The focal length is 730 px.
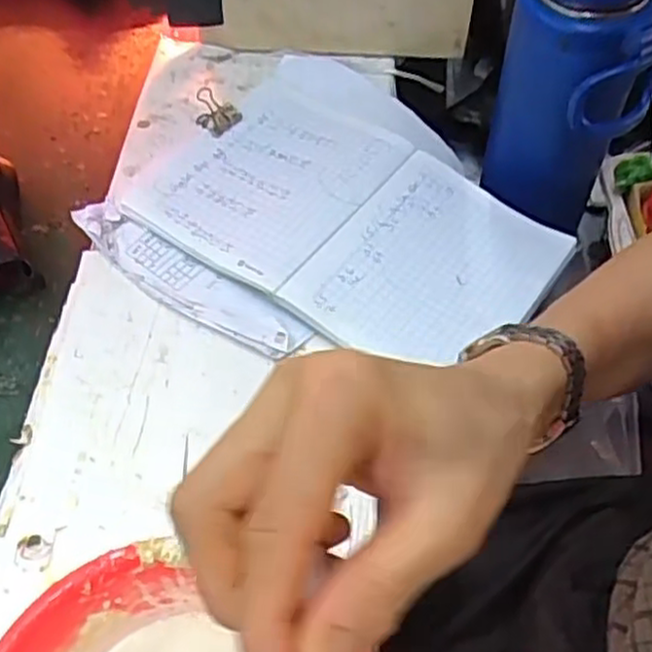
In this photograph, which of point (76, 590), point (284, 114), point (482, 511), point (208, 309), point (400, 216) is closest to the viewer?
point (482, 511)

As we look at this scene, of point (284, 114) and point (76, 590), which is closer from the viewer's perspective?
point (76, 590)

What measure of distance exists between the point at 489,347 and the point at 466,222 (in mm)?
321

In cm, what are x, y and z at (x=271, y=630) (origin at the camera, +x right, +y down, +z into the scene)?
(-1.4, 7.8, 18.4)

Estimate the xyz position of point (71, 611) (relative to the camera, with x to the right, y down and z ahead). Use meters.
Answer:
(-0.129, 0.144, 0.358)

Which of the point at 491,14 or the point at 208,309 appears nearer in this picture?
the point at 208,309

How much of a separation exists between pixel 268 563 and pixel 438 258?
0.419 metres

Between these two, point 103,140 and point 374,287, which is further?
point 103,140

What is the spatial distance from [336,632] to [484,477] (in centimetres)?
6.5

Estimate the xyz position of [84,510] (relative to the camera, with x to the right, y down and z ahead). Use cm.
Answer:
(-15.3, 11.6, 45.1)

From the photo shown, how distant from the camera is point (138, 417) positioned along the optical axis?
0.489 meters

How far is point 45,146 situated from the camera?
0.690m

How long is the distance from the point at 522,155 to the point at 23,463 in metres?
0.442

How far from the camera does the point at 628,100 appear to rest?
1.865 feet

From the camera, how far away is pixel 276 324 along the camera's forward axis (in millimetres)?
530

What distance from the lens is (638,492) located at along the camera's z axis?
1.617 ft

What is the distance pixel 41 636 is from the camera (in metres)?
0.349

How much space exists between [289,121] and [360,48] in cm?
12.1

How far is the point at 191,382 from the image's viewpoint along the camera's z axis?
50.7 cm

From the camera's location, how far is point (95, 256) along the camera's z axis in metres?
0.568

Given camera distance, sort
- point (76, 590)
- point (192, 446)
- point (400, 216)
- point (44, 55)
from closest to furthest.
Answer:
point (76, 590) → point (192, 446) → point (400, 216) → point (44, 55)

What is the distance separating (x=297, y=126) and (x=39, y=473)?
364 millimetres

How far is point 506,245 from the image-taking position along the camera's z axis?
60.2cm
